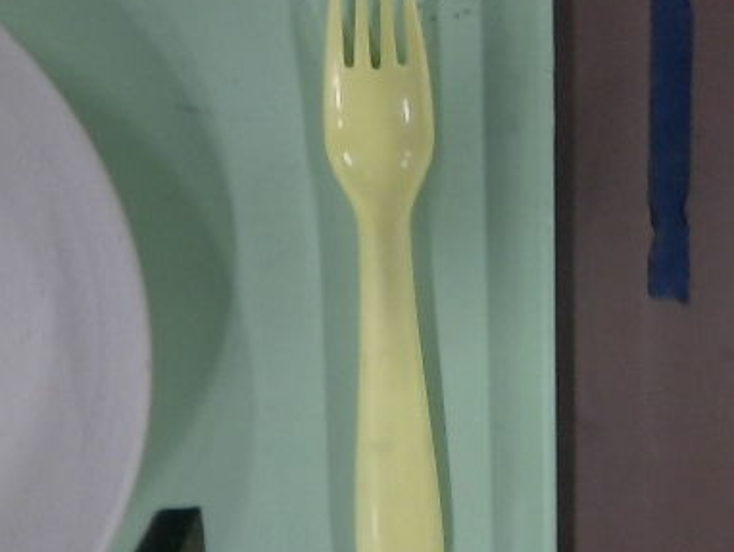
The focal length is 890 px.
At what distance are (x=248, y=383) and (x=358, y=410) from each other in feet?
0.092

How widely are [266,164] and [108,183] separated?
37 millimetres

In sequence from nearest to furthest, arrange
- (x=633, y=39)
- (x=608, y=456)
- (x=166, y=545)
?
(x=166, y=545)
(x=633, y=39)
(x=608, y=456)

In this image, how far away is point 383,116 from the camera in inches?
8.01

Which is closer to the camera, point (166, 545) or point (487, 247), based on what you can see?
point (166, 545)

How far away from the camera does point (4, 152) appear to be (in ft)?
0.683

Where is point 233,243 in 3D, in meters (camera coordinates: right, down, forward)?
(-0.032, -0.008, 0.217)

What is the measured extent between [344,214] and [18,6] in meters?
0.089

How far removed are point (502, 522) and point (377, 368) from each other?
0.054 m

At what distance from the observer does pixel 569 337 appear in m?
0.221

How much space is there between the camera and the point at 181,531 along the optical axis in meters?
0.140

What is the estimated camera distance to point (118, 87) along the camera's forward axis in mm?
208

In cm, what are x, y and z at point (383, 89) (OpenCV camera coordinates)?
(0.4, -4.3, 20.3)

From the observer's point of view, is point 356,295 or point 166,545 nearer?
point 166,545

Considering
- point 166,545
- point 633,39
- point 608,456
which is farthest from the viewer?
point 608,456

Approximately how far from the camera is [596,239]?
214 millimetres

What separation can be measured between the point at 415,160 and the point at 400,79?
0.062 ft

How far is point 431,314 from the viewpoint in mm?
221

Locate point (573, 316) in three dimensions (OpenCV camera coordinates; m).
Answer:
(0.051, 0.010, 0.219)

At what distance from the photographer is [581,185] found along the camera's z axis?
21.1 centimetres

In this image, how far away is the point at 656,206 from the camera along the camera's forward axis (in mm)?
213

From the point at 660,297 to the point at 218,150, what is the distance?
0.113m
